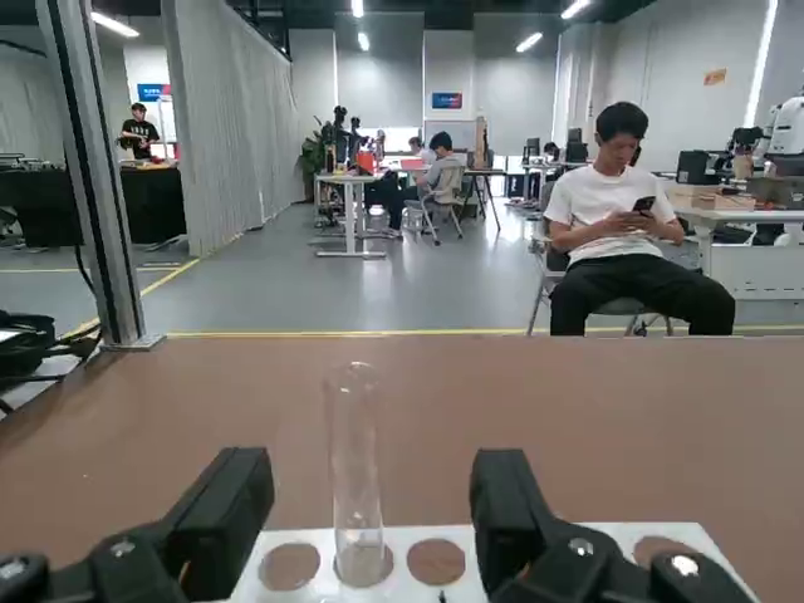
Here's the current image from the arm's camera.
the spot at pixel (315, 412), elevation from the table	0.0 centimeters
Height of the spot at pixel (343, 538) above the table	12.0 centimeters
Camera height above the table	25.6 centimeters
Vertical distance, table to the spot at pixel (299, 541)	10.3 centimeters
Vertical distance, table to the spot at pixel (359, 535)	12.2 centimeters
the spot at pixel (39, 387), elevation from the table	0.0 centimeters
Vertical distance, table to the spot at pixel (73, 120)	27.5 centimeters
